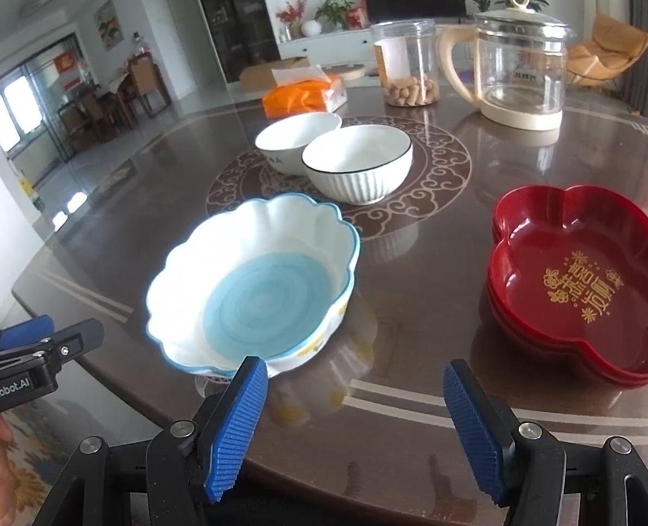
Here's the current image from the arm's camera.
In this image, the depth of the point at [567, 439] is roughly 144 mm.
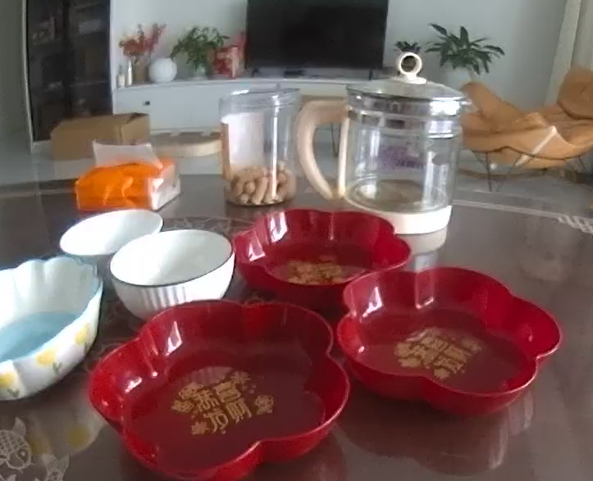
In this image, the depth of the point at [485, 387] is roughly 351 mm.
